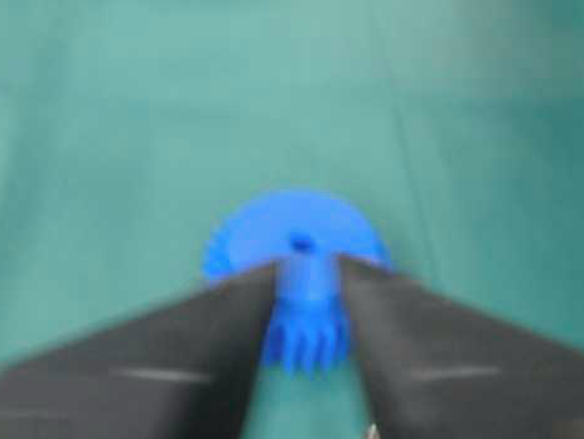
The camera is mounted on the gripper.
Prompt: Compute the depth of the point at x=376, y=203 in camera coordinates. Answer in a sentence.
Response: Measured from the camera, the point at x=376, y=203 is 0.463 meters away.

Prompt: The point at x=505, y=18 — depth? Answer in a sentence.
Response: In camera coordinates, the point at x=505, y=18 has a depth of 0.607 meters.

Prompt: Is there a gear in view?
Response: Yes.

